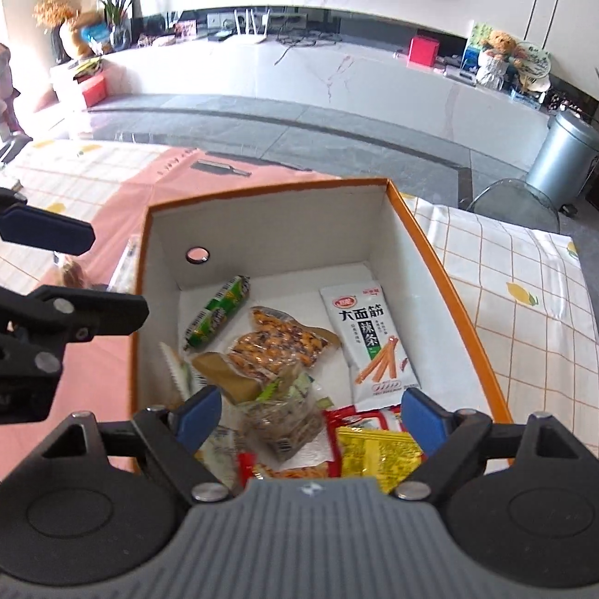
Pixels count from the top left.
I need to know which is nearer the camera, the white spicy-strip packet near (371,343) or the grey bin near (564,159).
the white spicy-strip packet
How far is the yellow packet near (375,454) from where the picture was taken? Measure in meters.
0.231m
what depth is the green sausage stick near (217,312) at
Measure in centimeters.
31.4cm
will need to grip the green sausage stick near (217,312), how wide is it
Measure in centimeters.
2.6cm
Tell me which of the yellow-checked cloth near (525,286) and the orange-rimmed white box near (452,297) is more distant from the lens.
the yellow-checked cloth
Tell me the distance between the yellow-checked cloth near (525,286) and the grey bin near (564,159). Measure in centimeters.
112.7cm
